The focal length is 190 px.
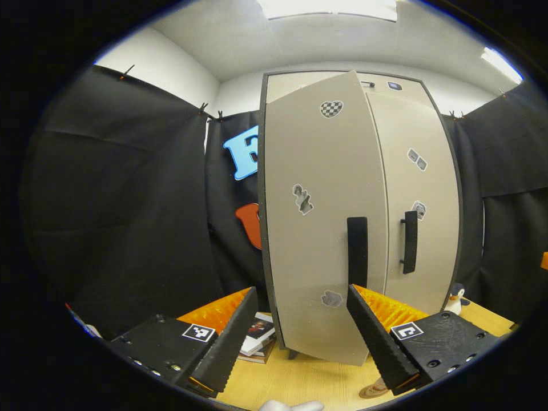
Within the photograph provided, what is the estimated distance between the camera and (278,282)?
0.39 metres

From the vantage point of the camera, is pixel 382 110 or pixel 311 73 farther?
pixel 311 73

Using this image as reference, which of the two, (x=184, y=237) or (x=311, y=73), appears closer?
(x=311, y=73)

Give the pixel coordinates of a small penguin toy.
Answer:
(456, 299)

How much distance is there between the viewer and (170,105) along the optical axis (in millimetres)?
703

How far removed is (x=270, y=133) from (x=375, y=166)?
25.2cm

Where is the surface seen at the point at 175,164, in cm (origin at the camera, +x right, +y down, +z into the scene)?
(-51.5, -23.4, 83.3)

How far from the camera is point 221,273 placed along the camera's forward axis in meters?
1.09

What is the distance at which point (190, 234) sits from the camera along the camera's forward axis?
0.91 metres

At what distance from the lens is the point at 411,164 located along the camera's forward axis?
0.817ft

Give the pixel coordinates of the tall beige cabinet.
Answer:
[279, 171]

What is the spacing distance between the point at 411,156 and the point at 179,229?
0.96m

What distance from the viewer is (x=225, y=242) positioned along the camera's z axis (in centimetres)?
107.9

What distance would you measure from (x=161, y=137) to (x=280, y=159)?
717 millimetres

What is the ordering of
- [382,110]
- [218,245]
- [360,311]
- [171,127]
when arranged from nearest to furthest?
[360,311] → [382,110] → [171,127] → [218,245]

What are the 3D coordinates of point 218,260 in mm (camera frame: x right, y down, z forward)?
(-358, 381, 1086)

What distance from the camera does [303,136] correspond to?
333 millimetres

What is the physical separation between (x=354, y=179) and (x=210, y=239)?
101.0 cm

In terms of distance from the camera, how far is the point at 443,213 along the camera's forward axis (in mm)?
257
